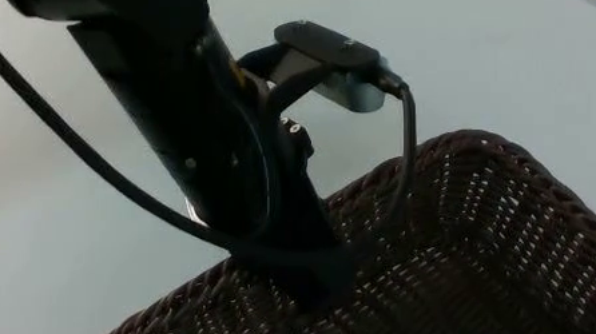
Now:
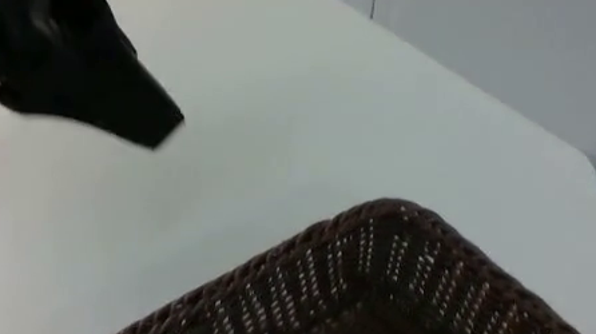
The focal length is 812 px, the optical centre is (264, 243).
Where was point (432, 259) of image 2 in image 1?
[516, 201]
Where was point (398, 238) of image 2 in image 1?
[478, 176]
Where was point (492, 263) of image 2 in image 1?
[588, 211]
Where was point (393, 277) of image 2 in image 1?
[469, 217]
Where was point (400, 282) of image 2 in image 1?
[477, 224]
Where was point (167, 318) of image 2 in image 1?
[219, 279]
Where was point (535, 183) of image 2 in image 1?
out of view
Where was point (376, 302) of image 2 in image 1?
[449, 246]
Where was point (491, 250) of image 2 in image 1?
[582, 180]
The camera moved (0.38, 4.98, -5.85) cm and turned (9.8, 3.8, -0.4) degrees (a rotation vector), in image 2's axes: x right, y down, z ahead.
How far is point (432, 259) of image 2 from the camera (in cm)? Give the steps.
Same point in image 1: (516, 201)
Lens distortion: small
Without the rotation = (516, 201) rotated by (-9.8, -3.8, 0.4) degrees = (459, 341)
Parallax in y = 341 − 259 = 82 px
Pixels from centre = 341 − 243 = 98 px
Depth = (focal length × move down − pixels from centre × move ahead) ÷ parallax = (812 × 4.98 − 98 × (-5.85)) ÷ 82 = (4043.76 − (-573.3)) ÷ 82 = 4617.06 ÷ 82 = 56.3 cm
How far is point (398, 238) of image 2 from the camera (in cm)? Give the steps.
Same point in image 1: (478, 176)
Lens distortion: small
Without the rotation = (478, 176) rotated by (-9.8, -3.8, 0.4) degrees = (421, 317)
Parallax in y = 317 − 238 = 79 px
Pixels from centre = 317 − 243 = 74 px
Depth = (focal length × move down − pixels from centre × move ahead) ÷ parallax = (812 × 4.98 − 74 × (-5.85)) ÷ 79 = (4043.76 − (-432.9)) ÷ 79 = 4476.66 ÷ 79 = 56.7 cm
